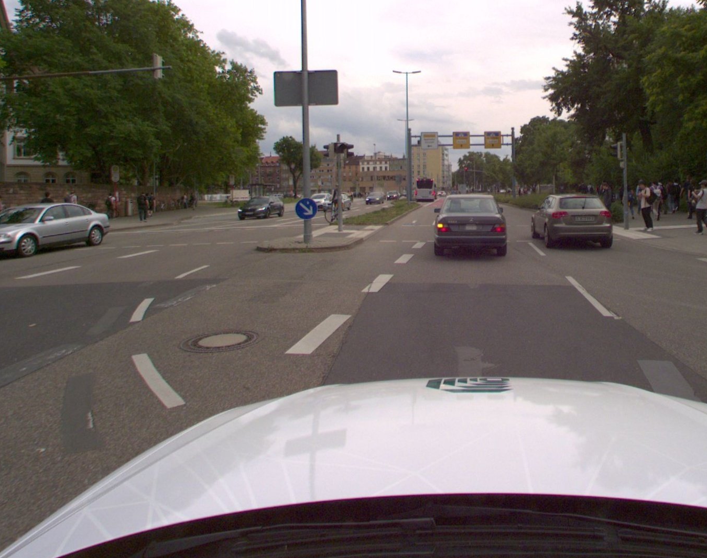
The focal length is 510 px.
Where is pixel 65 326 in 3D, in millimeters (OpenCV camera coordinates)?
(-3031, 441, 6564)

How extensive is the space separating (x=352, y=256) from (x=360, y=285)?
10.9 feet

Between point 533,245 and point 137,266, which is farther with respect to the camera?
point 533,245

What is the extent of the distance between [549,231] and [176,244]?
1084 cm

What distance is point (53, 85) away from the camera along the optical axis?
31.9 metres

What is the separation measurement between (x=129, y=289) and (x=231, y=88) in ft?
136

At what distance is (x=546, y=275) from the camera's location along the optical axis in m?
8.59

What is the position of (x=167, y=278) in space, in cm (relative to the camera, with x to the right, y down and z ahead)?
(-302, -9, 968)

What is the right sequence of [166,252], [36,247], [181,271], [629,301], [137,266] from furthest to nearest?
1. [36,247]
2. [166,252]
3. [137,266]
4. [181,271]
5. [629,301]

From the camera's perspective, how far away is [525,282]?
26.0 ft

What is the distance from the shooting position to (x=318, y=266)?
10368 mm

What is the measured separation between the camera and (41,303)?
327 inches

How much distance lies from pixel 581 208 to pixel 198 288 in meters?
8.70

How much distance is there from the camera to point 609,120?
36782 mm

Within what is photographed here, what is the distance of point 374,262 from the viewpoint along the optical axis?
10654 millimetres

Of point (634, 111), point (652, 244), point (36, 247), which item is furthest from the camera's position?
point (634, 111)

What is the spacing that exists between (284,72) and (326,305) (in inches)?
366

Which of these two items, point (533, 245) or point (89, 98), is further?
point (89, 98)

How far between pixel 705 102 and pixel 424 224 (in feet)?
46.0

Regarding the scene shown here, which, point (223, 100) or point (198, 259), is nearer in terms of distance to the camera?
point (198, 259)

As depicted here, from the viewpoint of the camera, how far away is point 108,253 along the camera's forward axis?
48.6ft

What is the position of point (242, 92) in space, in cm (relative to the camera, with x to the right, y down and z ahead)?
(-932, -1602, 4507)

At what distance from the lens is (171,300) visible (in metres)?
7.70
